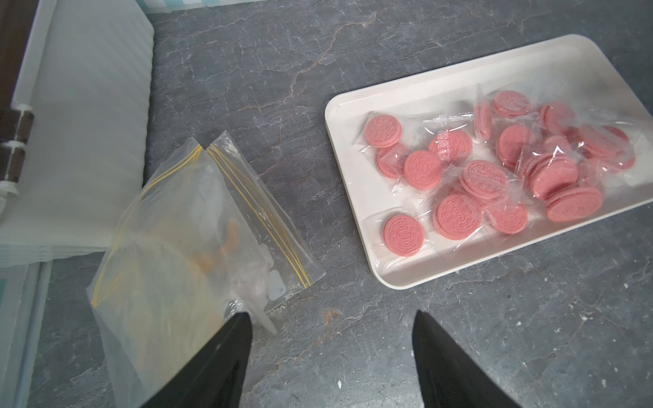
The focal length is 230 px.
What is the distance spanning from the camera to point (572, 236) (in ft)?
0.877

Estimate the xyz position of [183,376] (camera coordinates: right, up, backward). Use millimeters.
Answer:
(-41, -46, -63)

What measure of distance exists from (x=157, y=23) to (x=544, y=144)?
0.555 meters

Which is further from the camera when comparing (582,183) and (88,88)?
(582,183)

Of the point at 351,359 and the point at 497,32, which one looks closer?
the point at 351,359

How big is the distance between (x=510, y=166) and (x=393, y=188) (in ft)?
0.487

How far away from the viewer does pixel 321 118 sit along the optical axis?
0.308m

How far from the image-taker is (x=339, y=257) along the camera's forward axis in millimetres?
258

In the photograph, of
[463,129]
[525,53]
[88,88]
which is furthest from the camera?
[525,53]

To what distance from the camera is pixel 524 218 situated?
26.2cm

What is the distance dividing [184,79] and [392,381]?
43.3 cm

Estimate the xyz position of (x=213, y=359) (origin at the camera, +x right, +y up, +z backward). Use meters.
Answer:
(-0.035, -0.046, -0.069)

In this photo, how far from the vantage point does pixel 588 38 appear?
1.153ft

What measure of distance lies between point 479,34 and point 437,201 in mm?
274

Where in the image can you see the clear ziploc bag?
[197, 230]

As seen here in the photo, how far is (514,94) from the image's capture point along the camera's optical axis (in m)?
0.303

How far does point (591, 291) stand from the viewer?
250 millimetres

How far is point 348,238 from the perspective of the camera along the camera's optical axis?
26.4 cm
